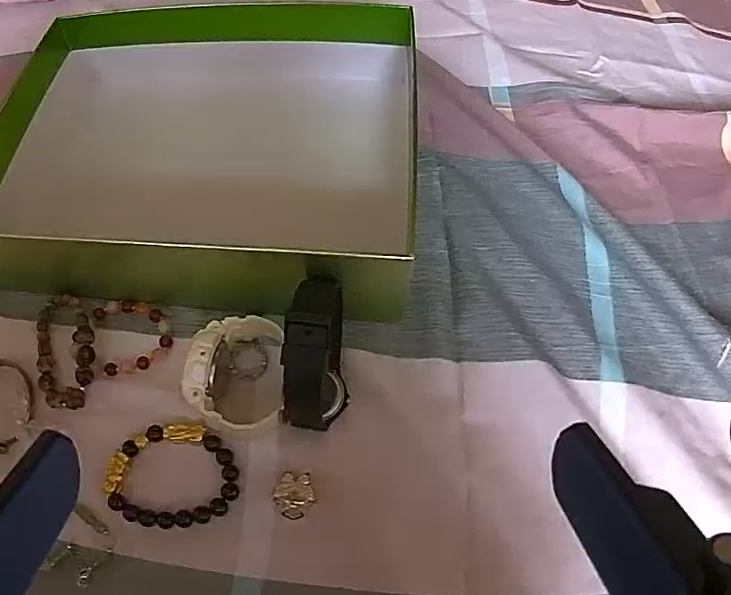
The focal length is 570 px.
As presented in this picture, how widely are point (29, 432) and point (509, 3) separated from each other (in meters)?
0.525

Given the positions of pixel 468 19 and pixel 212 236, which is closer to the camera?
pixel 212 236

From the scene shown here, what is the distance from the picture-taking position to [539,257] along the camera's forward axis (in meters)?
0.345

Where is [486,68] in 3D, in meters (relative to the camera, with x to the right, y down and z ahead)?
(0.099, -0.179, 0.418)

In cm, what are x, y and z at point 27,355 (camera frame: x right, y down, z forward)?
(-20.8, 3.8, 30.6)

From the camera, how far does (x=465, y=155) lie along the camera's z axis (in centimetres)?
38.0

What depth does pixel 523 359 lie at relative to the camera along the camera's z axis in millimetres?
314

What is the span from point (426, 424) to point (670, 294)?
16.6 centimetres

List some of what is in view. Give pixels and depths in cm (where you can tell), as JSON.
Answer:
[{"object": "empty green box", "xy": [188, 271], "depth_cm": 28.2}, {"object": "black-and-gold bead bracelet", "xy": [170, 474]}, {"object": "small gold charm", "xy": [294, 494], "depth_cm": 27.7}, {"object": "black watch", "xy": [315, 363], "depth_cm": 25.4}, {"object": "brown bead bracelet", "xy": [83, 343]}, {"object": "white watch", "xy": [234, 377], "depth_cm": 30.7}]

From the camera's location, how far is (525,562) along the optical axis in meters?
0.263

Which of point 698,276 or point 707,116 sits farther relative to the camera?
point 707,116

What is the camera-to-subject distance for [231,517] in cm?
27.2

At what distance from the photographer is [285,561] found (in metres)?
0.263

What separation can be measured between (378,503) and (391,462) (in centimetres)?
2.3

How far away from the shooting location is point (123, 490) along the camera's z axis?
0.274 m

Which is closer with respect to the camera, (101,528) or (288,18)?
(101,528)

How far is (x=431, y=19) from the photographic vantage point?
17.52 inches

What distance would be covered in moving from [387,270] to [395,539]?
13.5 centimetres
